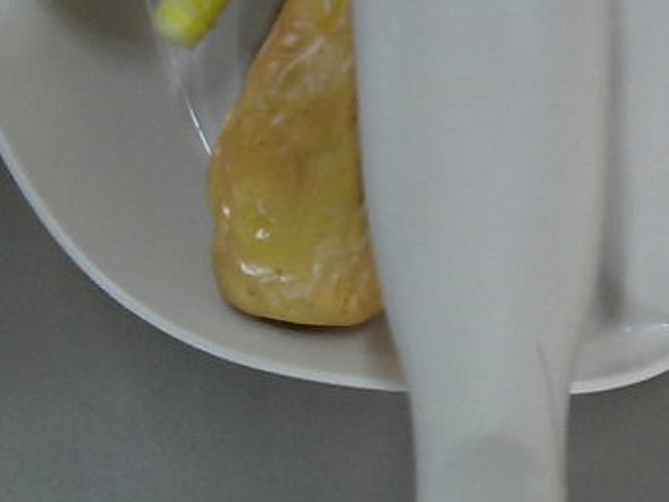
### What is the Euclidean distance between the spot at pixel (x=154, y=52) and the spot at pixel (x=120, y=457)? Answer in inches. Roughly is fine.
6 inches

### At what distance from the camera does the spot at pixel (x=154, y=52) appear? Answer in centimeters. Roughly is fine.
27 centimeters

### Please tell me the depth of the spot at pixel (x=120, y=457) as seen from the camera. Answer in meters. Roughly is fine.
0.32 meters

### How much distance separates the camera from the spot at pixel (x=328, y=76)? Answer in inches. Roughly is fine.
8 inches

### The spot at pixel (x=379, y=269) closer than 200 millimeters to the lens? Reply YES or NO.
YES

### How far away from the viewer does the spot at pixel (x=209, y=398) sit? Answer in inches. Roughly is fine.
12 inches

